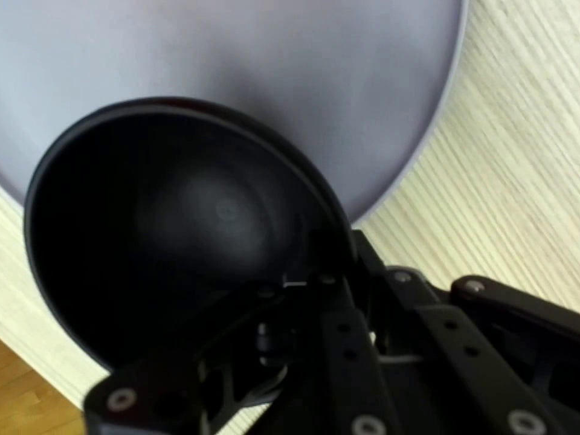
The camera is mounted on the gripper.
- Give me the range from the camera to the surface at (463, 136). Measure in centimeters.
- ~21.4 centimetres
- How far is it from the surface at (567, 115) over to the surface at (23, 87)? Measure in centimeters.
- ~26.6 centimetres
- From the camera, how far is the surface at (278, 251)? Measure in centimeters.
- ~19.2 centimetres
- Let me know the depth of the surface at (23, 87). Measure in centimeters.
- ~22.9 centimetres
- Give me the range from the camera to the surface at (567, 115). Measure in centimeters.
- ~20.4 centimetres
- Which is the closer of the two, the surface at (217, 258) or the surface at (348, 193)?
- the surface at (217, 258)
